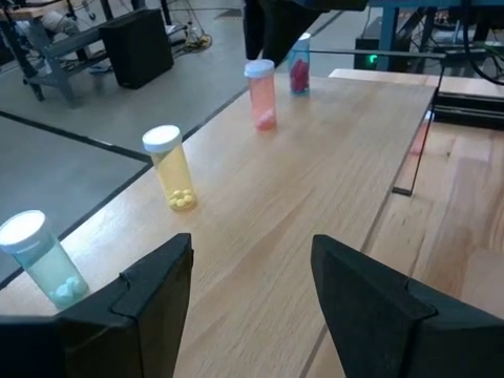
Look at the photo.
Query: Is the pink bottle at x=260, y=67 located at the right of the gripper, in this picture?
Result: yes
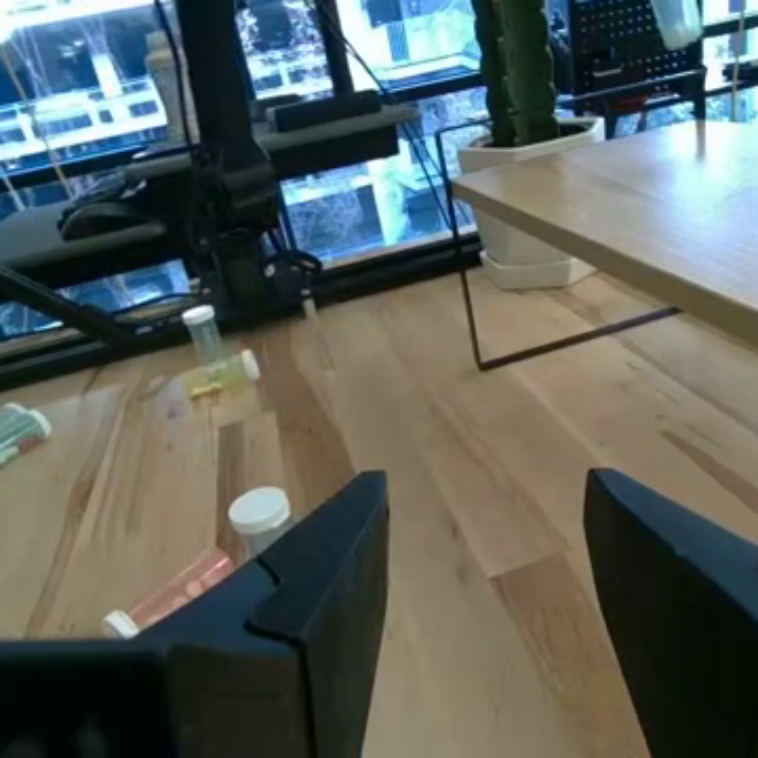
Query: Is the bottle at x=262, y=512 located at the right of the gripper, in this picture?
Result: no
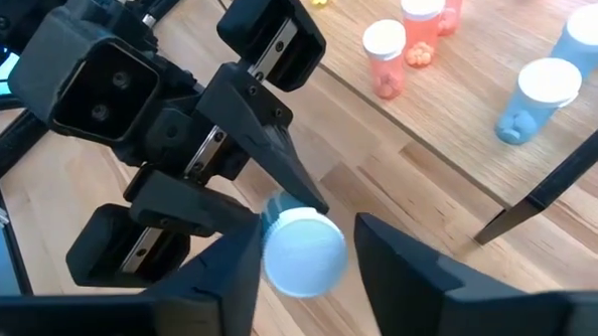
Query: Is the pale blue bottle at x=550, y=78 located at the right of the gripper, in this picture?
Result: yes
